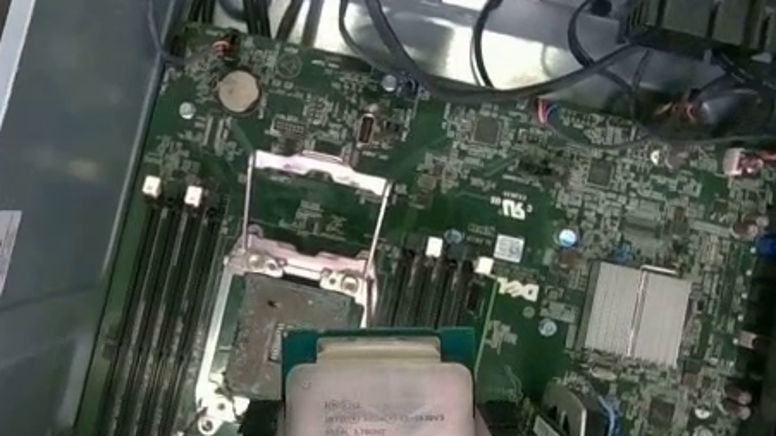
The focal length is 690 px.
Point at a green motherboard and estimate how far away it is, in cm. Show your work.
Location: (596, 262)
Edges: (120, 249), (733, 379)
Size in pixels = sqrt((733 - 120)^2 + (379 - 249)^2) = 627 px
Physical size: about 30.2 cm
Distance from the camera = focal length * physical size / size in pixels = 690 * 30.2 / 627 = 33.2 cm
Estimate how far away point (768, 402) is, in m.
0.295
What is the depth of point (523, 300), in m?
0.329
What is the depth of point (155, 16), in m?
0.319
